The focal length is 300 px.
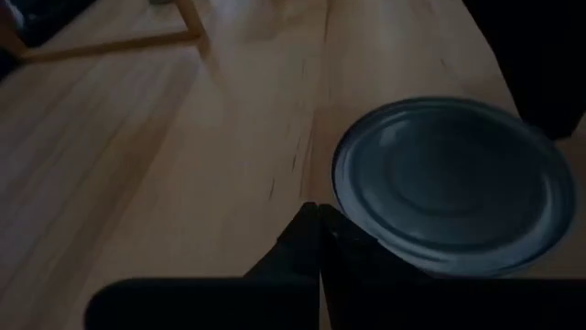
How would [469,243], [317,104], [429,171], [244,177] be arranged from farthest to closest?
1. [317,104]
2. [244,177]
3. [429,171]
4. [469,243]

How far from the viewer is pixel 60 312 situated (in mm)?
146

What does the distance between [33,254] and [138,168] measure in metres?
0.07

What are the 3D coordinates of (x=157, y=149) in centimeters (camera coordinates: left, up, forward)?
(9.7, 1.3, 21.0)

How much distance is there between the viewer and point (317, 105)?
0.674 ft

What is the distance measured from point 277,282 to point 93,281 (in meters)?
0.16

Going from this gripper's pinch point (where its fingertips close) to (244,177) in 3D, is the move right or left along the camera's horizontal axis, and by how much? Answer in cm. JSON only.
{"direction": "left", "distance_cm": 4.1}

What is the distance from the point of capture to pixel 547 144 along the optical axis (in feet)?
0.41

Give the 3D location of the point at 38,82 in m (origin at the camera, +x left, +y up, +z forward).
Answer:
(0.282, 0.093, 0.323)

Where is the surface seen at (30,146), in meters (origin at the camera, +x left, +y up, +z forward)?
(0.223, 0.018, 0.247)

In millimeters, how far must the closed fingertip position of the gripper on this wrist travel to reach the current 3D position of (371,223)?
27

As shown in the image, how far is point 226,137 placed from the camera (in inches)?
8.00

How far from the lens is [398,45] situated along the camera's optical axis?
0.23m

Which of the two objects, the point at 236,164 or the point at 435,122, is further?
the point at 236,164

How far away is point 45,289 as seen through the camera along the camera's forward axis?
6.14 inches

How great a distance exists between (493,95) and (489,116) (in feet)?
0.18

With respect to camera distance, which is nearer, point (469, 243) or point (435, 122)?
point (469, 243)

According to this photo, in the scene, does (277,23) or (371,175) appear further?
(277,23)

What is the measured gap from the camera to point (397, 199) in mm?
133

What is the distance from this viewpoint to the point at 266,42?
0.28 m

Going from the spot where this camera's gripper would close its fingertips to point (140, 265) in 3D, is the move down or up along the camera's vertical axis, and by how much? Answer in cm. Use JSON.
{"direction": "down", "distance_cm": 3.2}

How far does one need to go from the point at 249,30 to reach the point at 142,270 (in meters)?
0.24

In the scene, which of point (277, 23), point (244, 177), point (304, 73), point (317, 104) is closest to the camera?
point (244, 177)

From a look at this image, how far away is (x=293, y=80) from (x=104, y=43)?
9.92 inches

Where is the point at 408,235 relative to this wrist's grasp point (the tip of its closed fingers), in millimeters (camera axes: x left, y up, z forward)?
(-37, -9, 12)

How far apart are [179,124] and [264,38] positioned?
0.399 feet

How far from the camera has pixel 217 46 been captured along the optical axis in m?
0.29
